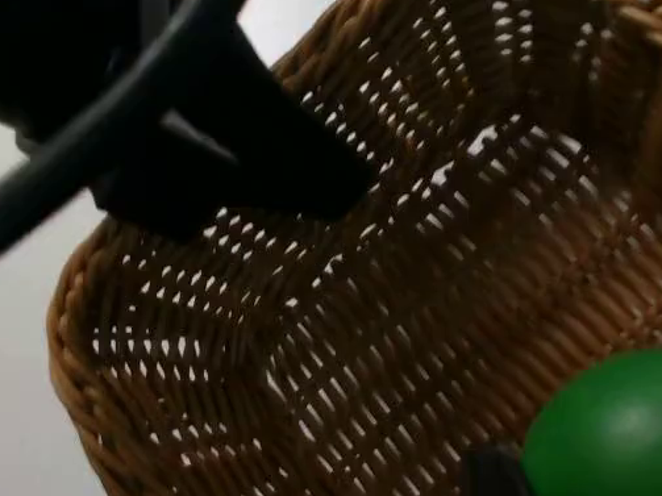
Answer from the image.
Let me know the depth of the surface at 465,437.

30.4 cm.

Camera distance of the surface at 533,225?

32.9 cm.

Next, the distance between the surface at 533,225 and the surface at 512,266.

2.0 cm.

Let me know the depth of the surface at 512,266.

32.4 cm.

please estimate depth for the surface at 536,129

33.9 cm.

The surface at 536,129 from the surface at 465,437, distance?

13.2 cm.

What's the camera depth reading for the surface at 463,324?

32.0 cm.

